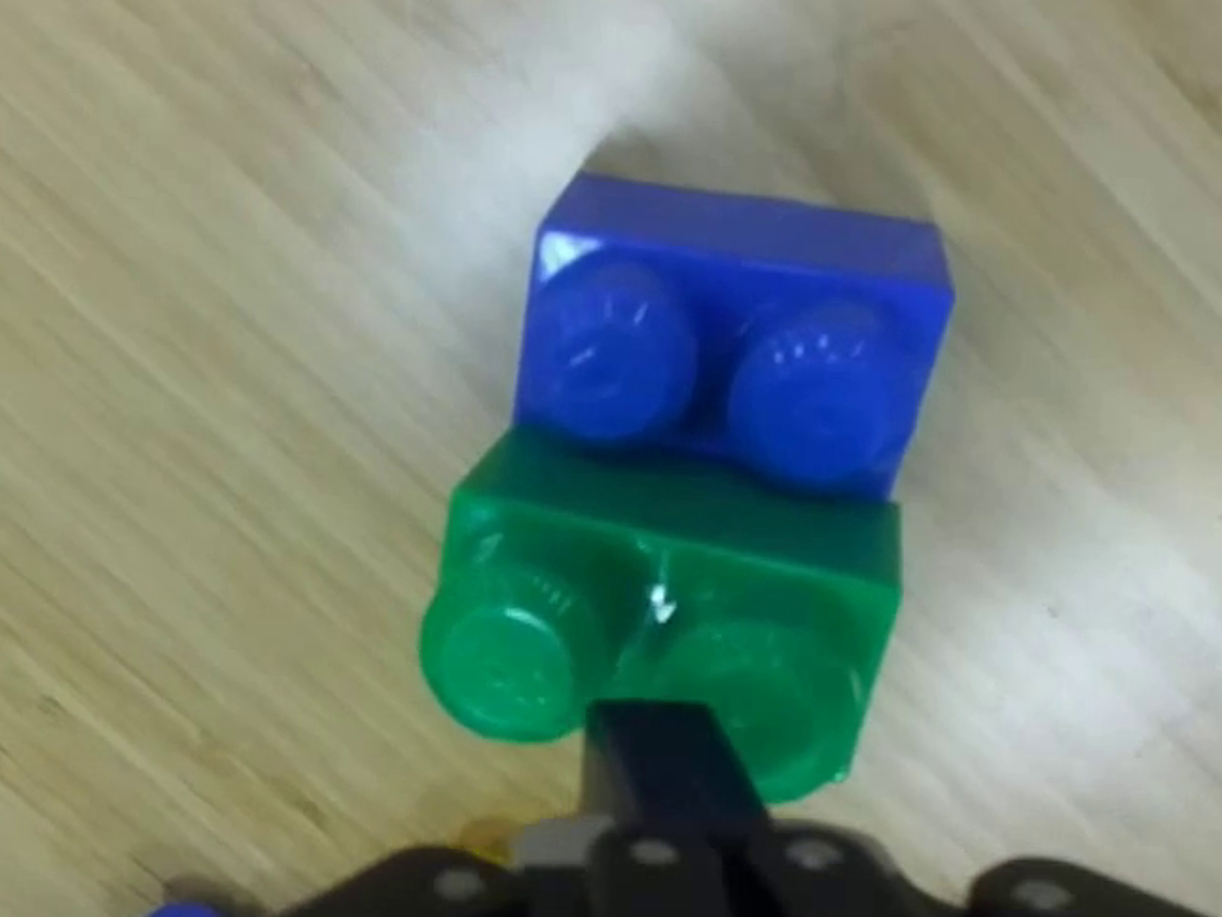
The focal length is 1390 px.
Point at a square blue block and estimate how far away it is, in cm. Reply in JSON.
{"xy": [734, 324], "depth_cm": 20.9}
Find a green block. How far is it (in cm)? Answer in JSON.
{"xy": [641, 580], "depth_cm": 19.7}
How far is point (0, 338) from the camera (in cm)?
29.1
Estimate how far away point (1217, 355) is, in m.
0.233
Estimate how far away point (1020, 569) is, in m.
0.260
